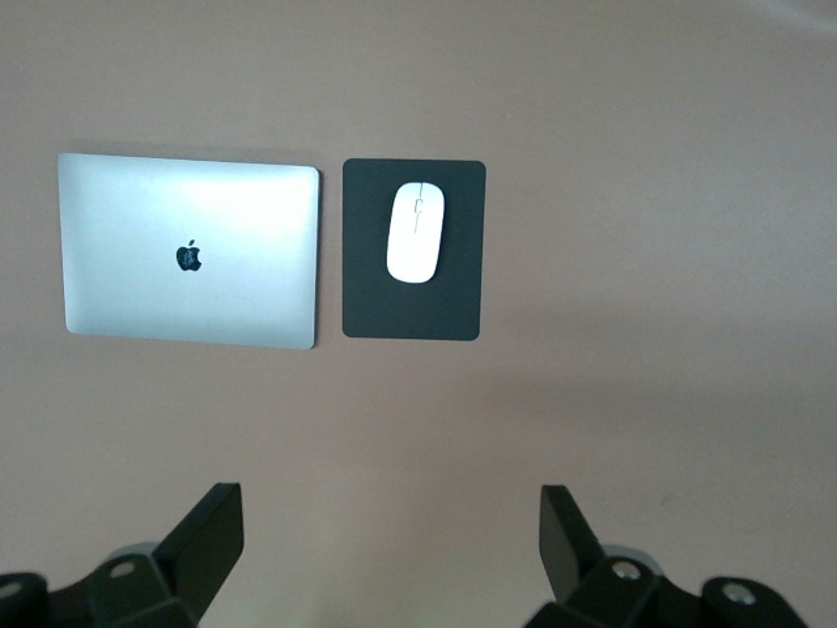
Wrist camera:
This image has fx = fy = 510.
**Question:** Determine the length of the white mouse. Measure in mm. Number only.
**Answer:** 111

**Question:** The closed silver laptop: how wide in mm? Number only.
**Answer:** 214

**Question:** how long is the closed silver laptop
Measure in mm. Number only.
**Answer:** 308

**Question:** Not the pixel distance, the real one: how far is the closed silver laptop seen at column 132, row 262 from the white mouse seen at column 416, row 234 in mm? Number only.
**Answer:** 340

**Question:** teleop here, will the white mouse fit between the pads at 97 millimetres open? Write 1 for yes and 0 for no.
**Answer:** 1

